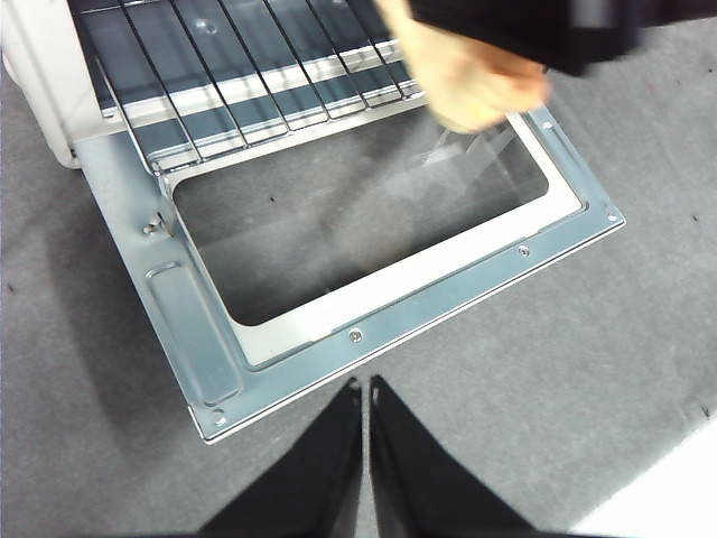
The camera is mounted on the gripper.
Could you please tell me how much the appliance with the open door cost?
I'm sorry, but the photo doesn't show what the appliance cost.
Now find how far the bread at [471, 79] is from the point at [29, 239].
Roughly 24.1 centimetres
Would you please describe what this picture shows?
The picture shows a white appliance with its windowed door open and a wire rack above it on a grey surface, with a blurry beige item near a dark object at the top and dark gripper fingers at the bottom.
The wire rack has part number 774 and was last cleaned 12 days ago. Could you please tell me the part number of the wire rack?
Part number 774.
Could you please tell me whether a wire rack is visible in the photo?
Yes, a wire rack is visible near the top of the photo.
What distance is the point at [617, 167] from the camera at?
Roughly 42.0 centimetres
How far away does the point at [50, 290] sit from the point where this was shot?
Roughly 26.8 centimetres
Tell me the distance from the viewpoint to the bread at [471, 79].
Roughly 20.1 centimetres
